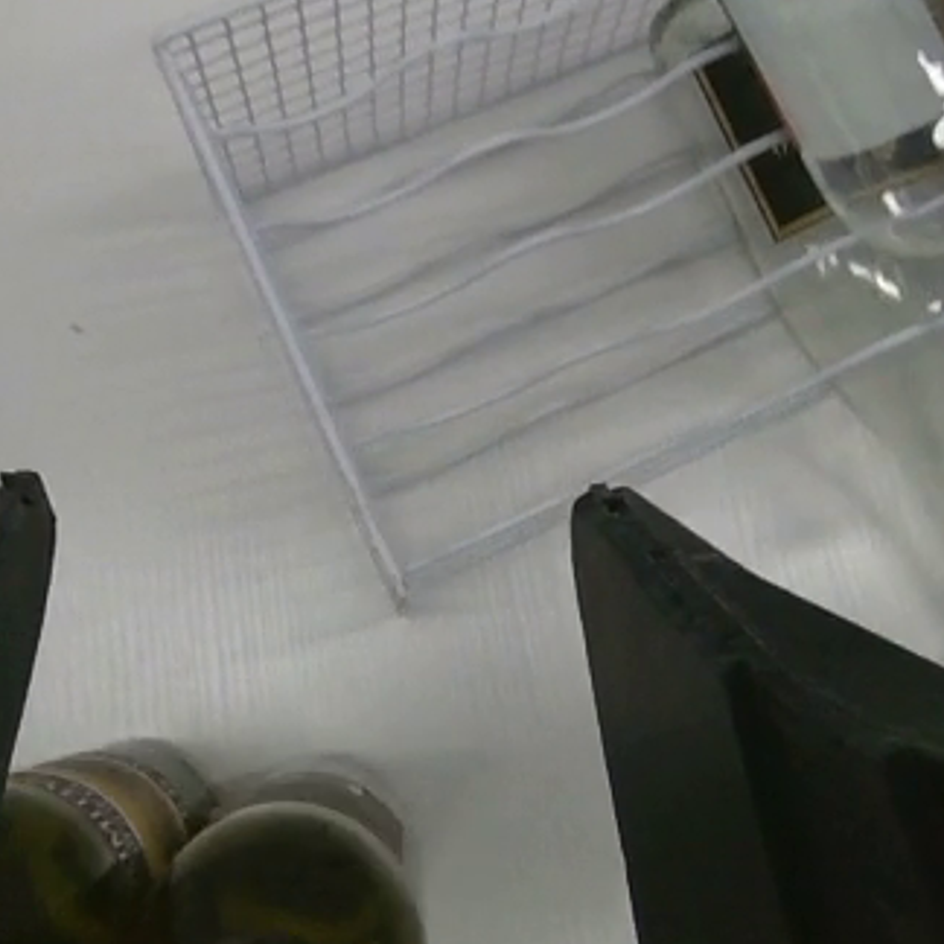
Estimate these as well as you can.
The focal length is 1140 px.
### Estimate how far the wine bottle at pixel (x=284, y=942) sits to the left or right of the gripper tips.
left 0.5 in

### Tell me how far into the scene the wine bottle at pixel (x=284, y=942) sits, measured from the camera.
9.9 in

